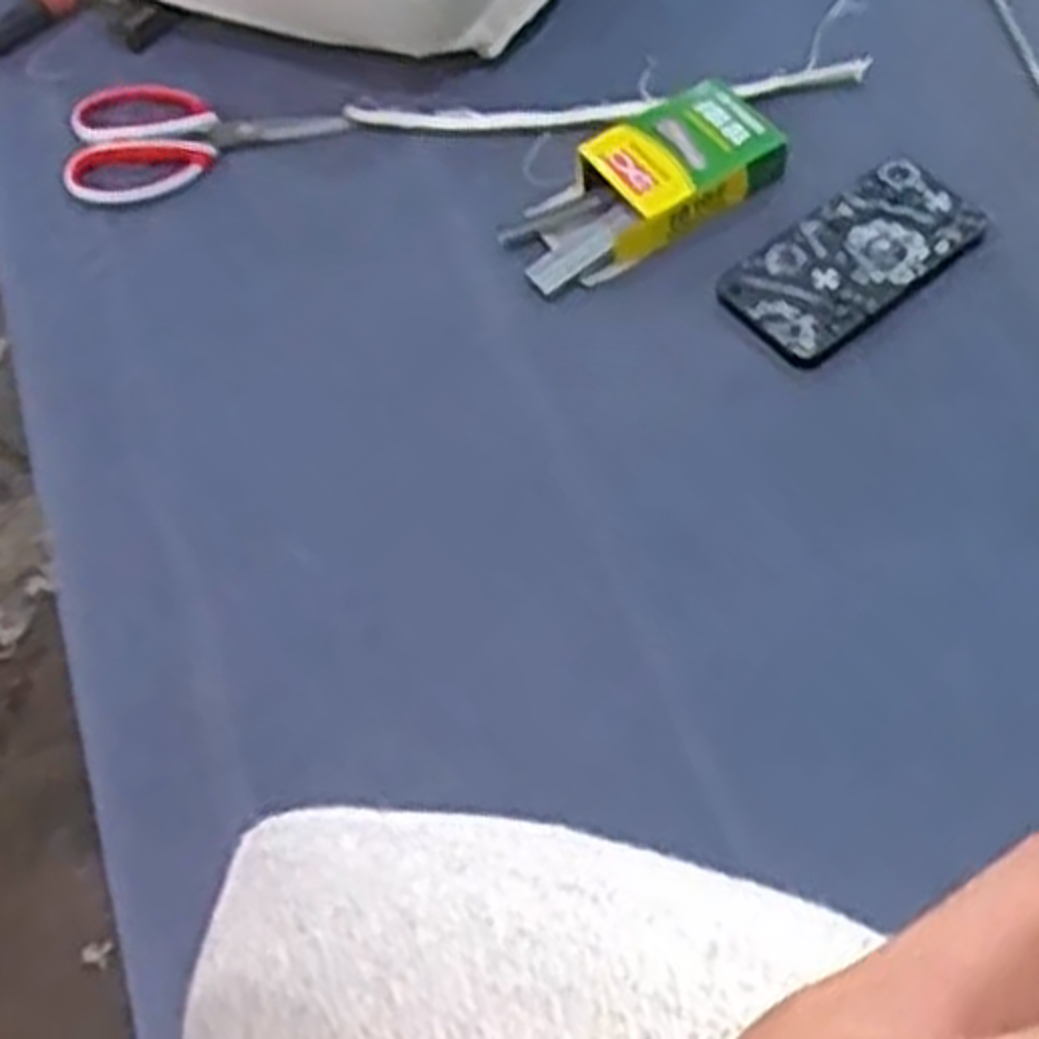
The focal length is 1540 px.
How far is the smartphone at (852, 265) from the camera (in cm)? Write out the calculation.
Edges: (755, 334), (949, 187)
Physical span across the line of sight ≈ 14.9 cm
Apparent span = √((949 - 755)² + (334 - 187)²) = 243 px
Depth = focal length × physical span / apparent span = 1540 × 14.9 / 243 = 94.4 cm
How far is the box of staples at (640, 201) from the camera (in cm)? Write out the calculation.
Edges: (526, 276), (776, 127)
Physical span across the line of sight ≈ 18.6 cm
Apparent span = √((776 - 526)² + (276 - 127)²) = 291 px
Depth = focal length × physical span / apparent span = 1540 × 18.6 / 291 = 98.4 cm
